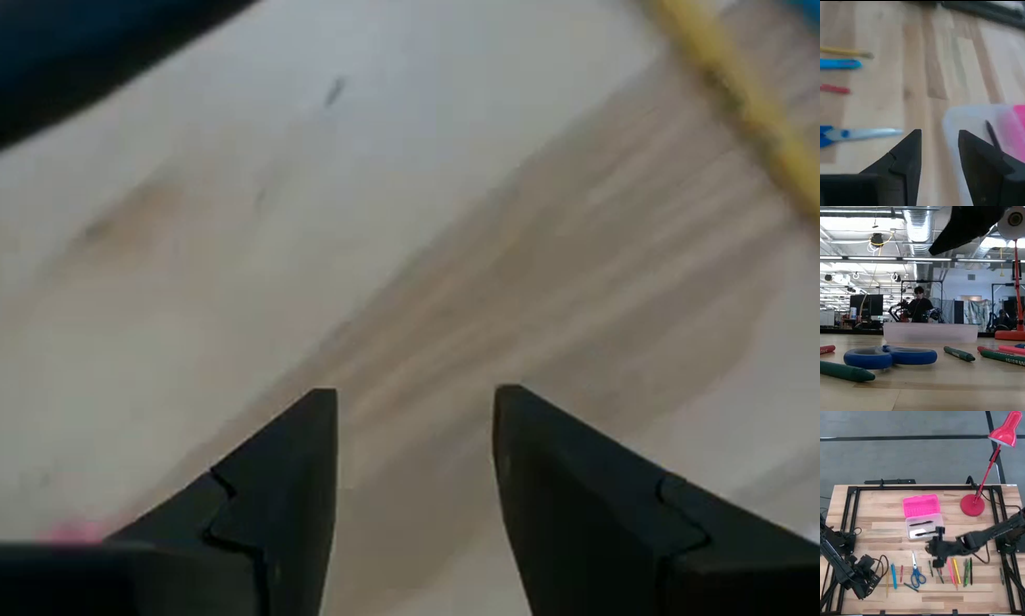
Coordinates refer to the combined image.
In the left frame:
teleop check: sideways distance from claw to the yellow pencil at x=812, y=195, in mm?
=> 86 millimeters right
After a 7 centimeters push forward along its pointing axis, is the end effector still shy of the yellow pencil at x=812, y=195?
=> nope
